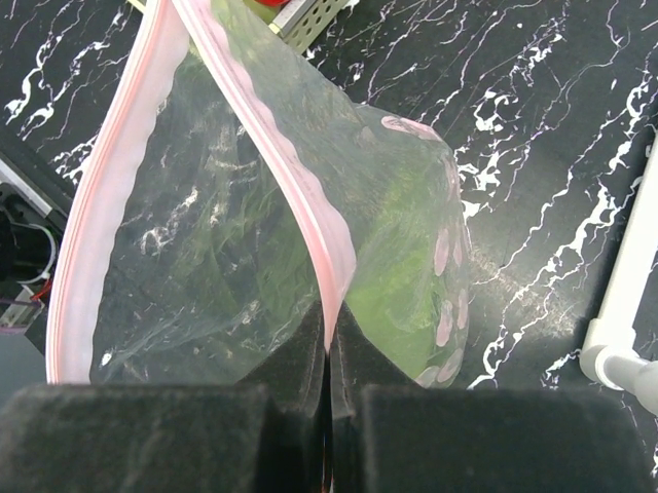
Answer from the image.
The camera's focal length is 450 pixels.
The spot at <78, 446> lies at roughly 0.032 m from the camera.
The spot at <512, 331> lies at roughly 0.394 m from the camera.
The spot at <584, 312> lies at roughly 0.384 m from the camera.
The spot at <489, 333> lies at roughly 0.397 m from the camera.
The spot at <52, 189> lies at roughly 0.513 m from the camera.
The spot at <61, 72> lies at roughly 0.528 m from the camera.
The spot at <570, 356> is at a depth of 0.382 m.
